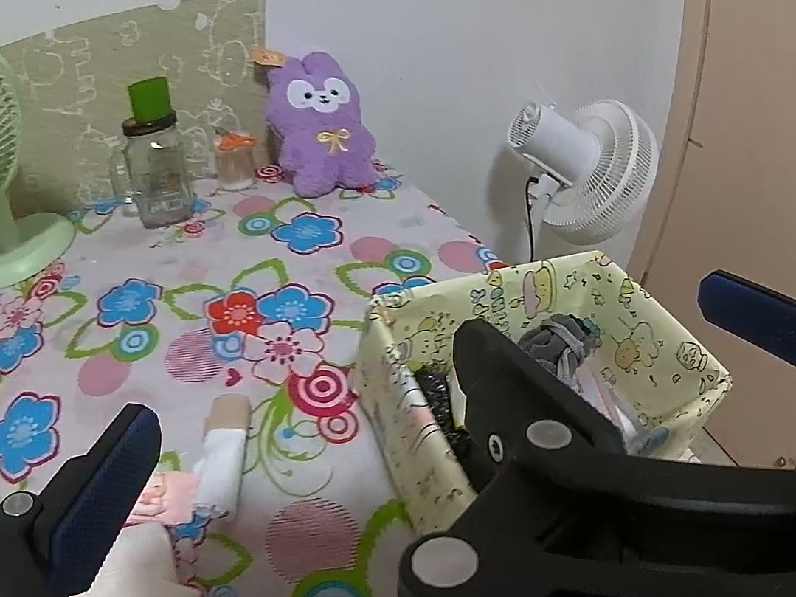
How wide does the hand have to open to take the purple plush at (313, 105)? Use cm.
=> around 11.5 cm
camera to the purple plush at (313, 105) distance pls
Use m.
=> around 0.584 m
